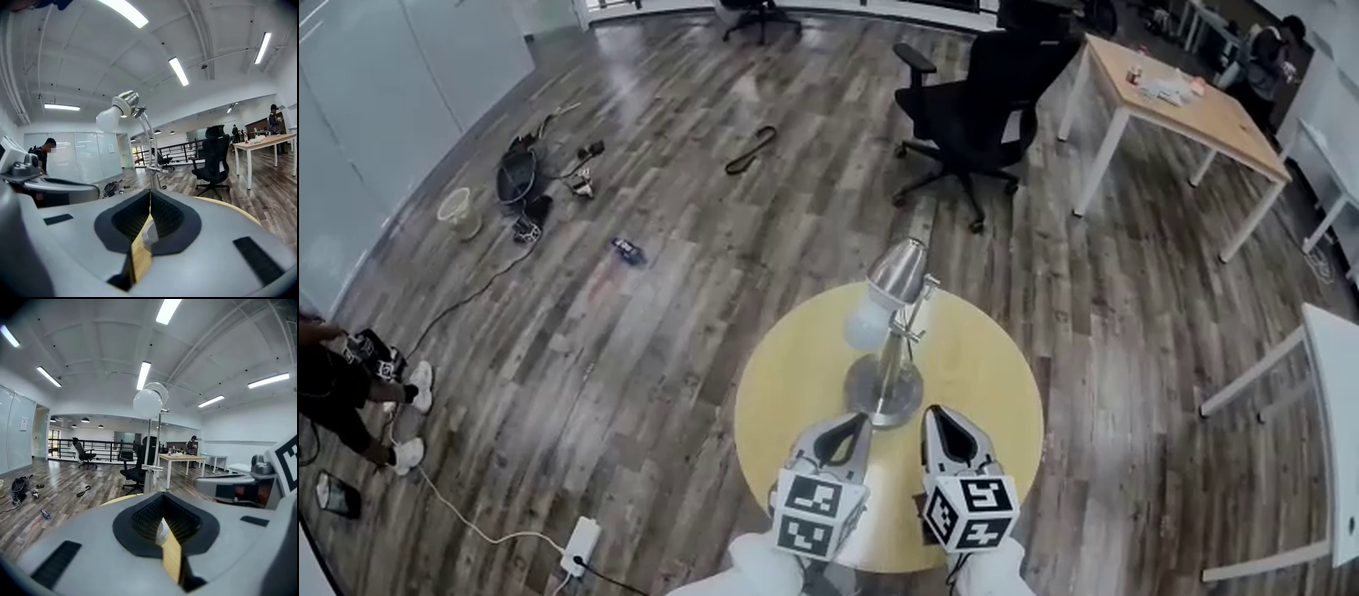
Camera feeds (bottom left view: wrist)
[request] Depth to pixel (162, 378), please.
[a] 86 cm
[b] 281 cm
[c] 48 cm
[d] 155 cm
[reply] b
[request] Estimate the true distance between pixel (165, 455) and pixel (169, 387).
[a] 403 cm
[b] 188 cm
[c] 275 cm
[d] 590 cm
[reply] c
[request] How far is pixel (235, 387) from me, looking through this camera?
[a] 108 cm
[b] 184 cm
[reply] b
[request] Figure out whether pixel (165, 455) or pixel (169, 387) is nearer the camera.
[a] pixel (165, 455)
[b] pixel (169, 387)
[reply] a
